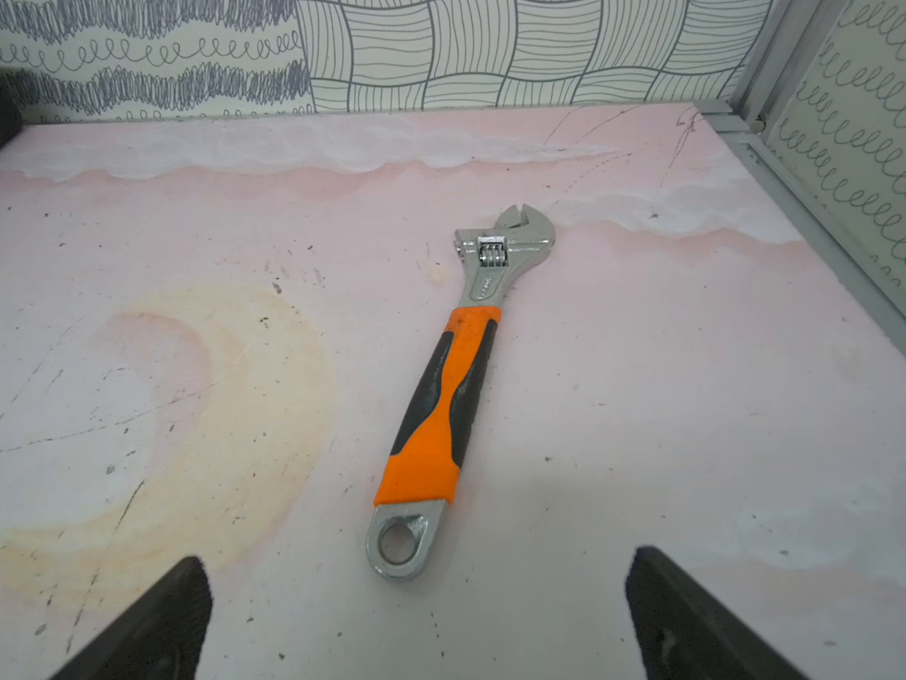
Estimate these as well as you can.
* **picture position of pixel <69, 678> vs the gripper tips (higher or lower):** lower
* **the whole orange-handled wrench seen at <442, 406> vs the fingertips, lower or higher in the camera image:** higher
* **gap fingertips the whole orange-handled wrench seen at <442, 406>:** 8.7 cm
